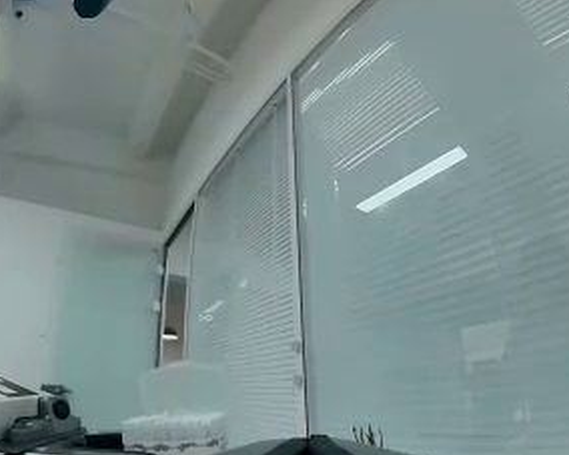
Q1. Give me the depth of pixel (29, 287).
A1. 1.967 m

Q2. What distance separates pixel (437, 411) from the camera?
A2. 0.449 m

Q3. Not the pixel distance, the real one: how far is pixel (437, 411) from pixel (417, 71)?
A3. 0.813 m

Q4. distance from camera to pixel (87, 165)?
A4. 2.706 m

